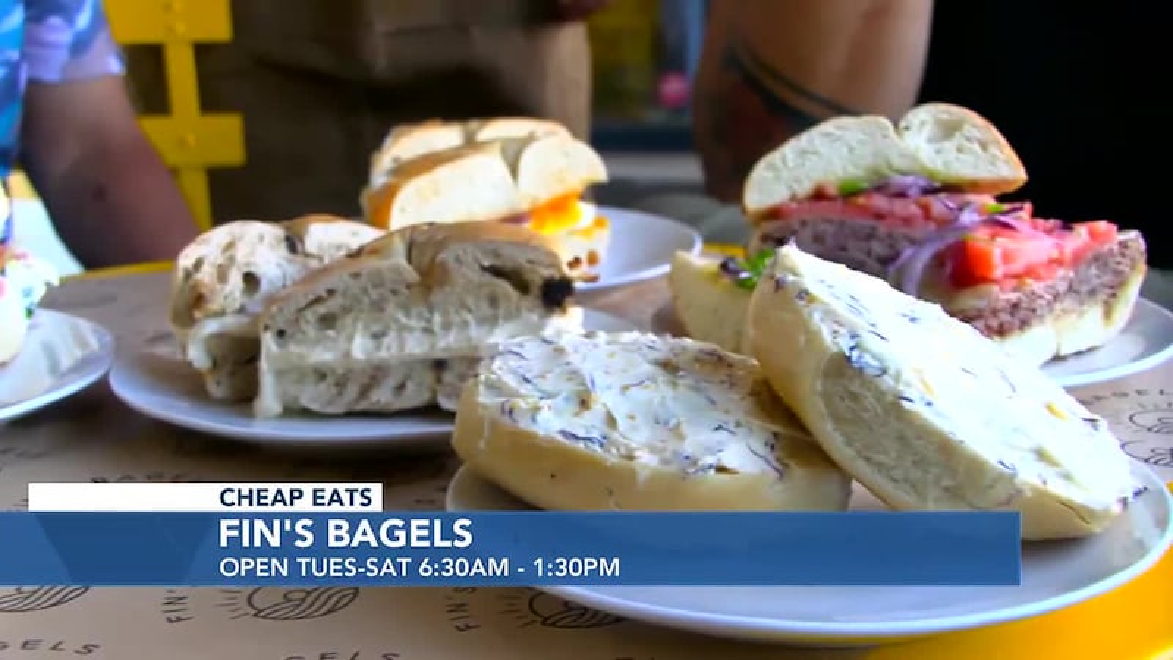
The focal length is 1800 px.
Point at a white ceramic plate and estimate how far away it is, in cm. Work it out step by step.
Location: (225, 420)
Opposite edges: (115, 393), (634, 327)
Apparent span = sqrt((634 - 115)^2 + (393 - 327)^2) = 523 px
Actual span ≈ 18.0 cm
Depth = focal length * actual span / apparent span = 1800 * 18.0 / 523 = 62.0 cm
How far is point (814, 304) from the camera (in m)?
0.52
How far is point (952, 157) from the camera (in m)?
0.76
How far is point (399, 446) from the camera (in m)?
0.60
